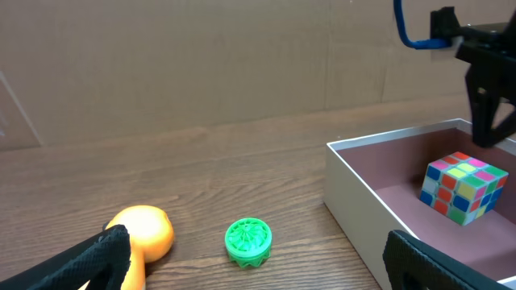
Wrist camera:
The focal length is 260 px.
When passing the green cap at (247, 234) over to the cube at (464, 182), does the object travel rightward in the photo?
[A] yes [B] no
[A] yes

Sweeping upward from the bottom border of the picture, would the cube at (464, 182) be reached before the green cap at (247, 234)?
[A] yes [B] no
[B] no

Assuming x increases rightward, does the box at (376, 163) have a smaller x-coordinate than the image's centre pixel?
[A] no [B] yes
[A] no

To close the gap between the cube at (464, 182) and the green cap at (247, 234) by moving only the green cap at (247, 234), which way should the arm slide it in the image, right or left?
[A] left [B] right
[B] right

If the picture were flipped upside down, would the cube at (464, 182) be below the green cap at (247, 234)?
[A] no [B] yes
[B] yes

